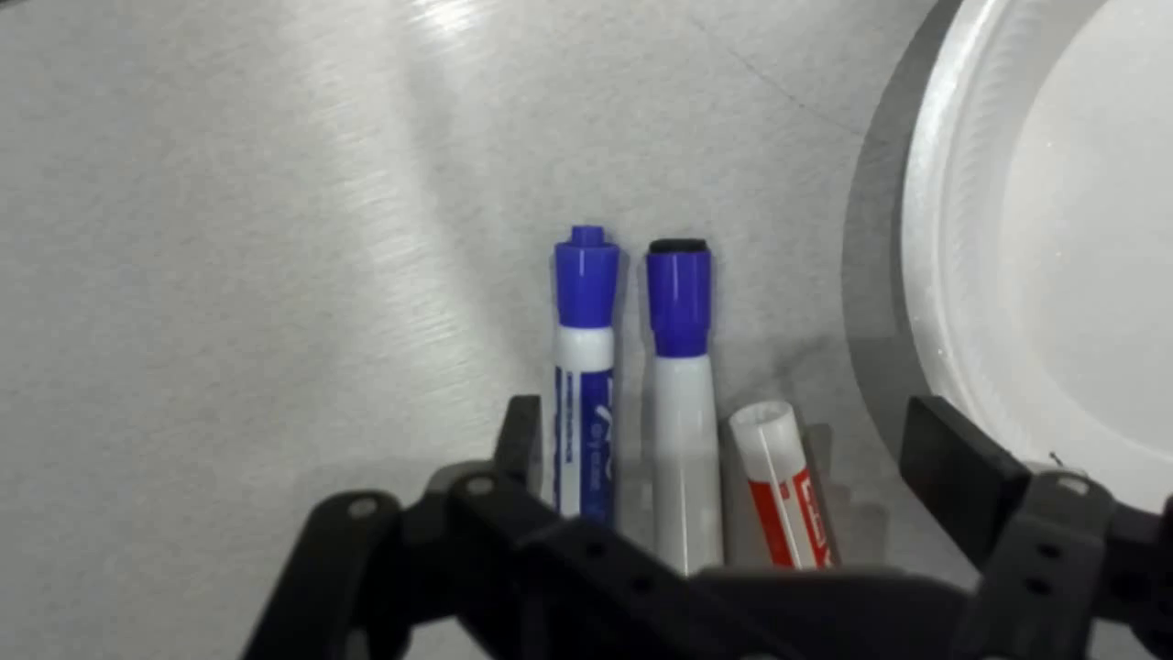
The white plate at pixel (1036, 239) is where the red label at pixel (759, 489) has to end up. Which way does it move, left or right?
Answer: Right.
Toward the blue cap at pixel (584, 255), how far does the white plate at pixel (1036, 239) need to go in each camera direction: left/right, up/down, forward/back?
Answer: Left 0.125 m / down 0.005 m / back 0.003 m.
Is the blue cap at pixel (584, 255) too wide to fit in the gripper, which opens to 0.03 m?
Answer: Nope.
